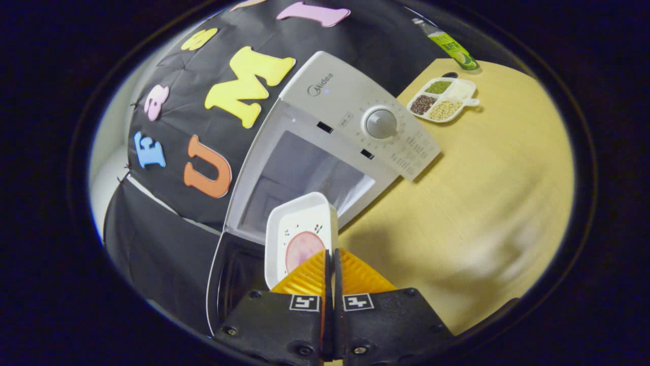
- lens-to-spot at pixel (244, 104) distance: 49.8cm
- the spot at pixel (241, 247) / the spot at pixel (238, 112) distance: 55.6cm
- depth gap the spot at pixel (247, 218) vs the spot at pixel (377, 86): 20.3cm
